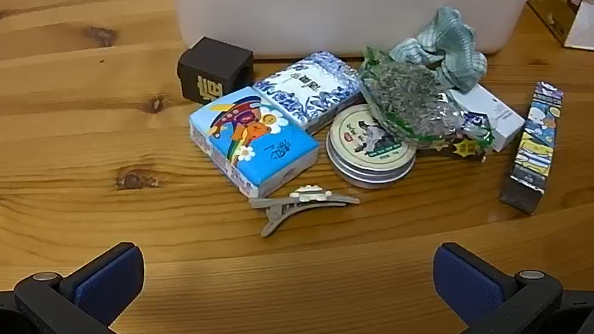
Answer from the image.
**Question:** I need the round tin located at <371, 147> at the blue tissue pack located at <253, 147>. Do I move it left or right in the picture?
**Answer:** Left.

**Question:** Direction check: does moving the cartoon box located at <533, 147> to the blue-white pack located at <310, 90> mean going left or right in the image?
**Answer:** Left.

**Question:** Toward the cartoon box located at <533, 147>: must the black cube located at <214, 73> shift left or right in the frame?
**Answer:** Right.

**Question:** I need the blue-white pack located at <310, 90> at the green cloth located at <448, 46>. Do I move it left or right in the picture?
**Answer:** Right.

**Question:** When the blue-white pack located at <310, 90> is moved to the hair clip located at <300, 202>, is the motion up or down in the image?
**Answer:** Down.

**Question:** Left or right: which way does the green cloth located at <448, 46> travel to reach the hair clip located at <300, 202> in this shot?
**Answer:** Left.

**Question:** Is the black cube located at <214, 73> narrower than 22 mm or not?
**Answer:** No.

